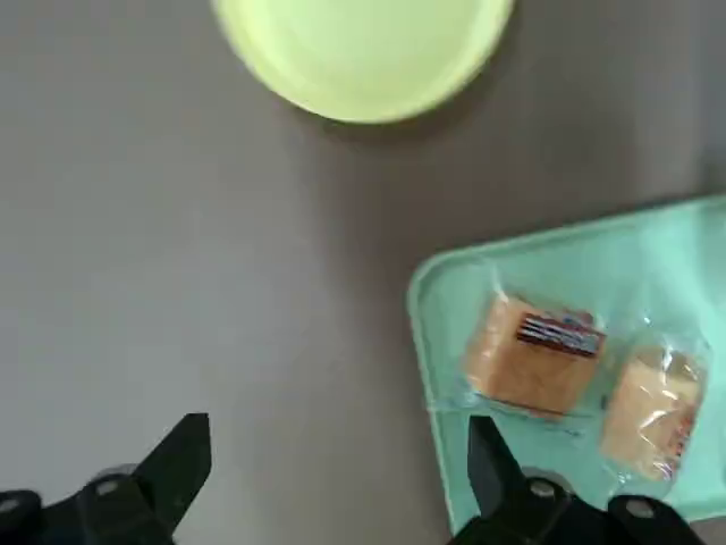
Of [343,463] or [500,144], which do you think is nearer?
[500,144]

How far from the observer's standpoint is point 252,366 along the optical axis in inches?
13.32

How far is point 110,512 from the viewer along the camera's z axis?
86 millimetres

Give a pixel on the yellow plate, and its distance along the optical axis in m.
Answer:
(363,51), 0.292 m

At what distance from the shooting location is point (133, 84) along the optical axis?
296mm

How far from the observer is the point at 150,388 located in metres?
0.34

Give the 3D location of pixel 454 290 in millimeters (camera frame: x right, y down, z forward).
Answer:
(66, 8, 328)

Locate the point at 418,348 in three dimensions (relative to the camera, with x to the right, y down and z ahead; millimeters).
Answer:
(40, 52, 334)

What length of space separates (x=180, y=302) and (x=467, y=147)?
0.24 metres

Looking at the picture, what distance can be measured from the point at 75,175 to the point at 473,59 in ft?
0.93

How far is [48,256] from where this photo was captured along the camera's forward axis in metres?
0.32

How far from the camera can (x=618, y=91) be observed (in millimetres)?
303

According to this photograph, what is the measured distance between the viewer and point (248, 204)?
12.35 inches

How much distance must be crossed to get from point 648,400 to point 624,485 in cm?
10.9

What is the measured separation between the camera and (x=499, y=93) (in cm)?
30.2

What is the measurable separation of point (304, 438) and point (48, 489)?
0.21 metres

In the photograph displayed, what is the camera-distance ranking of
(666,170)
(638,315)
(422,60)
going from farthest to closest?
1. (638,315)
2. (666,170)
3. (422,60)
